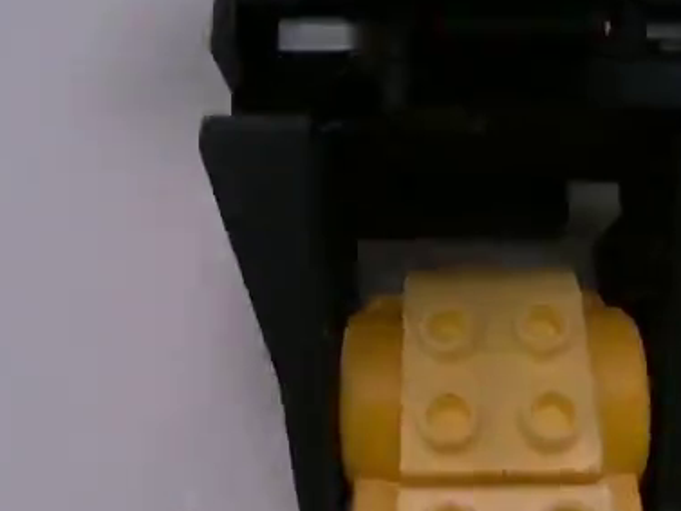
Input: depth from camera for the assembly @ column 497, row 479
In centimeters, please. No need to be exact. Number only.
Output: 10
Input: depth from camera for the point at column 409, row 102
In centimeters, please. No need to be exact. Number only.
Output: 12
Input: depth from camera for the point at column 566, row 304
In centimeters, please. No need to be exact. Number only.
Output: 11
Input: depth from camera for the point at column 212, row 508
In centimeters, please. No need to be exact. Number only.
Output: 15
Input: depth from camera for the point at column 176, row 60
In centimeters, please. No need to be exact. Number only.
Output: 25
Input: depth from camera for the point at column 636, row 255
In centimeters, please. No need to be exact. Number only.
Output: 13
